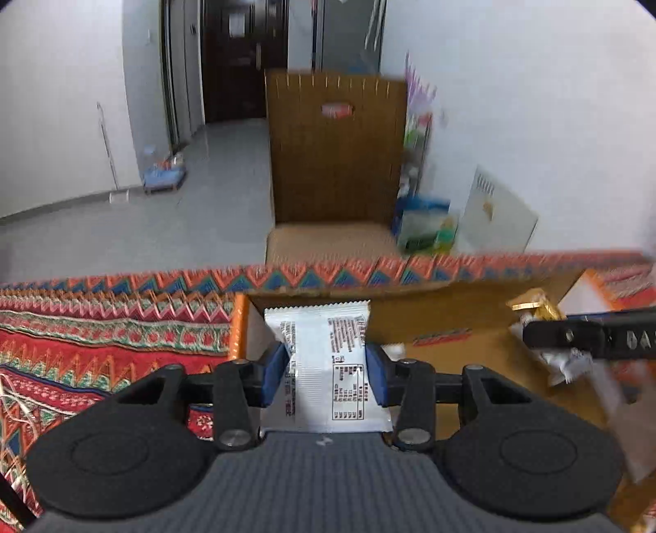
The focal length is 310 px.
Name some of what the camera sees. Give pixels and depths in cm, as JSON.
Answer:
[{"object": "open cardboard box", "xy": [472, 316], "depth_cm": 23.7}, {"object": "white snack packet", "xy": [328, 369], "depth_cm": 13.6}, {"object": "patterned tablecloth", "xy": [103, 340], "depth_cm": 22.7}]

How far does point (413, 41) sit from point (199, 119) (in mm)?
3206

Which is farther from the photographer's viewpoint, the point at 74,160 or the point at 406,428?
the point at 74,160

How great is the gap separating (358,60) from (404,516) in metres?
2.789

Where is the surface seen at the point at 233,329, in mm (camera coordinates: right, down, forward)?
(-52, 32, 166)

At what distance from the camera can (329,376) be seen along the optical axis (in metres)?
0.134

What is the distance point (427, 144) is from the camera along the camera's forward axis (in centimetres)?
160.6

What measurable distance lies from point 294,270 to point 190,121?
12.743 ft

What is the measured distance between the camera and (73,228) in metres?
1.743

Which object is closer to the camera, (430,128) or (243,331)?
(243,331)

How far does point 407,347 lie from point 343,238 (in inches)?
25.36

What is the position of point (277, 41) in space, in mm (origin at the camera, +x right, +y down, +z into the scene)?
(-642, -3091, 3207)

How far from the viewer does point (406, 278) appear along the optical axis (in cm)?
31.7

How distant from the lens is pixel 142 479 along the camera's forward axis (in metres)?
0.039

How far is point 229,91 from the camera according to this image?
3.549m

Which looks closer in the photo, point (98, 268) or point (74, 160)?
point (98, 268)

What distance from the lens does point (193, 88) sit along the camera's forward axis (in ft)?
10.478

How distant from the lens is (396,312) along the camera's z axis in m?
0.223
